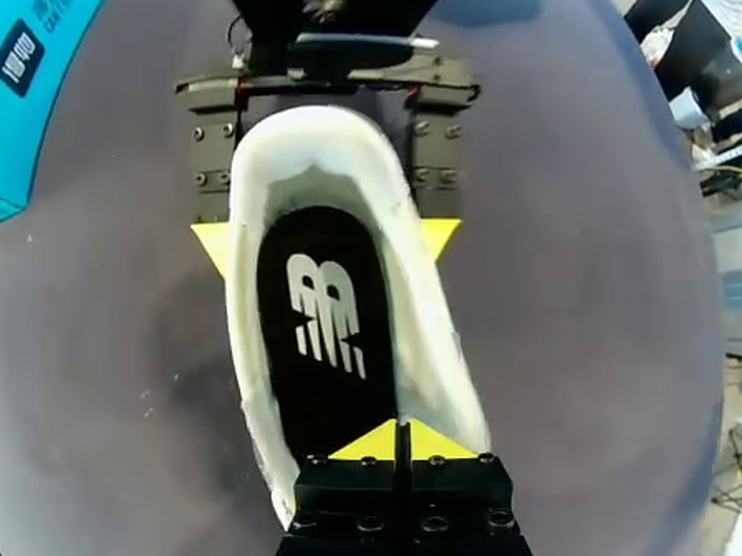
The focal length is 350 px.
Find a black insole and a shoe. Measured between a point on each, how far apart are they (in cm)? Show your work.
Black insole: pixel (320, 283), depth ~ 15.5 cm
Shoe: pixel (338, 320), depth ~ 15.6 cm
Difference in the image plane ~ 1.8 cm
Depth difference = 15.6 - 15.5 = 0.1 cm
Distance = sqrt(difference in the image plane**2 + depth difference**2) = sqrt(1.8**2 + 0.1**2) = 1.8 cm
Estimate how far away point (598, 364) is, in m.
0.227
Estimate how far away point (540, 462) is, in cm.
21.1
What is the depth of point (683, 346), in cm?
25.4
